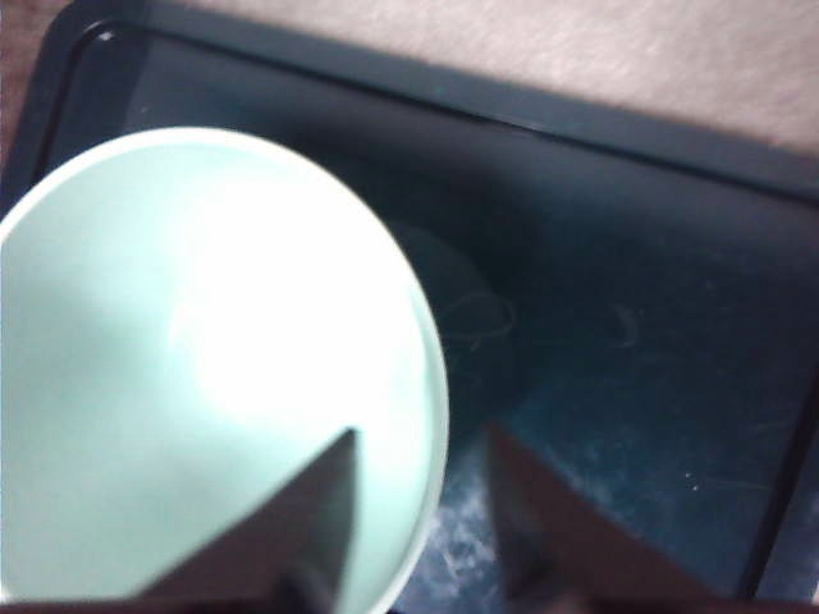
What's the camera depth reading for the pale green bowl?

6.7 inches

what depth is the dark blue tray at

6.0 inches

